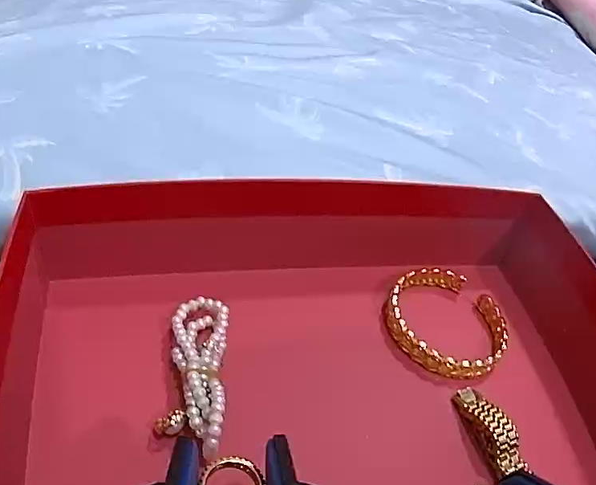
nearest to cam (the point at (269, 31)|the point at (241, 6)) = point at (269, 31)
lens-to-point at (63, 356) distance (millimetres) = 169
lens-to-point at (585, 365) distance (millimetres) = 194
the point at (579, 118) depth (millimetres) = 414
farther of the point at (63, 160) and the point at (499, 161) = point at (499, 161)
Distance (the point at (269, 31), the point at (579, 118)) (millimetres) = 297
